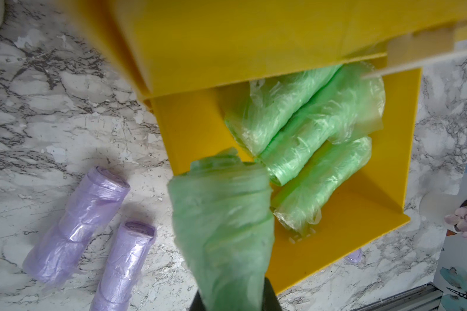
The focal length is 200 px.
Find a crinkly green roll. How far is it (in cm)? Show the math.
Pixel: (335, 161)
Edges: (281, 223), (355, 139)
Size in the image = sqrt((355 - 281)^2 + (223 - 139)^2) = 112 px
Actual size: about 9.3 cm
Depth = focal length * actual size / size in the image = 200 * 9.3 / 112 = 16.6 cm
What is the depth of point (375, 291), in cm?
43.4
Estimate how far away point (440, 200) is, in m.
0.394
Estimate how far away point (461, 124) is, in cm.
41.1
